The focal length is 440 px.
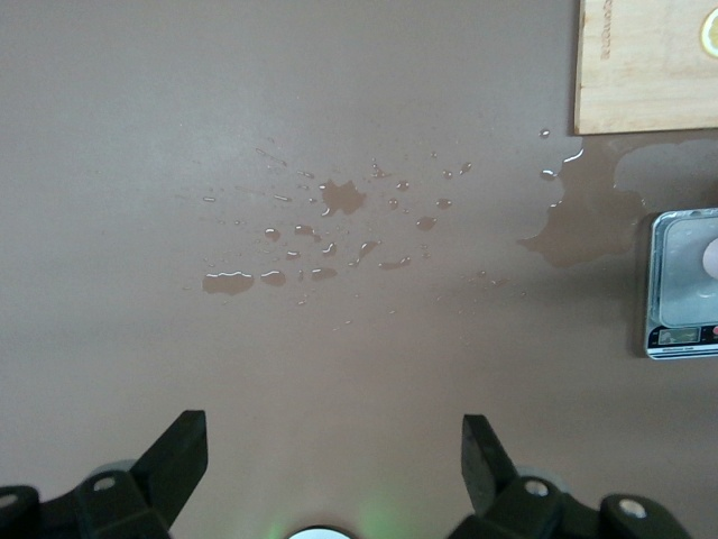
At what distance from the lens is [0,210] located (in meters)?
0.58

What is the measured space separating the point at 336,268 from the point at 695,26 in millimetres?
516

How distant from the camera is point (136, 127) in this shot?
1.825 feet

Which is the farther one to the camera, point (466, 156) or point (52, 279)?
point (52, 279)

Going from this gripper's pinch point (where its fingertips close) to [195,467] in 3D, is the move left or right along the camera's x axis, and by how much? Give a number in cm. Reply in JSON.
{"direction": "left", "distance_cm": 4.5}

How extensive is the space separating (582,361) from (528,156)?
299mm

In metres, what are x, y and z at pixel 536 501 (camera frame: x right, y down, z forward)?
(0.040, 0.052, 0.099)

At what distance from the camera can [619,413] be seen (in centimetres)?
63.5

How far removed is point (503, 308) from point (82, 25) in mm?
648

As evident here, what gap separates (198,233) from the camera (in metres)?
0.59

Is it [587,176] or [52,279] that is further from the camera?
[52,279]

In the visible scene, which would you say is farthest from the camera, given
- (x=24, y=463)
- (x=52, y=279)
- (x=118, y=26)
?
(x=24, y=463)

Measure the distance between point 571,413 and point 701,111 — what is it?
0.43 metres

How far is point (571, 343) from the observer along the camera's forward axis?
2.006ft

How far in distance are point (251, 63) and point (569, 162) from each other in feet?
1.38

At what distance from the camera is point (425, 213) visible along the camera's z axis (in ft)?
1.88

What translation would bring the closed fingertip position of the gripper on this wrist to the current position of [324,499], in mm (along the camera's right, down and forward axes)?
(-49, 290, 513)

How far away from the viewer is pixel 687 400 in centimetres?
62.8

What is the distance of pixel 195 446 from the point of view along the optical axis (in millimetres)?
141

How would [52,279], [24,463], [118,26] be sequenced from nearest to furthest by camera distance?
[118,26]
[52,279]
[24,463]

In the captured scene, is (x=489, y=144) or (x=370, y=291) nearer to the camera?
(x=489, y=144)

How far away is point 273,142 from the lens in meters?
0.56

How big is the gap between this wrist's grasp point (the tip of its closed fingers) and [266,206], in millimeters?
454

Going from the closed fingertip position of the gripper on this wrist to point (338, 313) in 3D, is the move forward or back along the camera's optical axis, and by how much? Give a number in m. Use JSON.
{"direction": "forward", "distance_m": 0.445}

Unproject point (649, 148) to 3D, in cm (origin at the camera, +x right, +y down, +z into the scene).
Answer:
(36.5, -16.0, 54.9)

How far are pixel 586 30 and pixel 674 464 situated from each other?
0.63 m

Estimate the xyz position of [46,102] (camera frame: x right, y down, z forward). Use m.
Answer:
(-0.404, -0.219, 0.551)
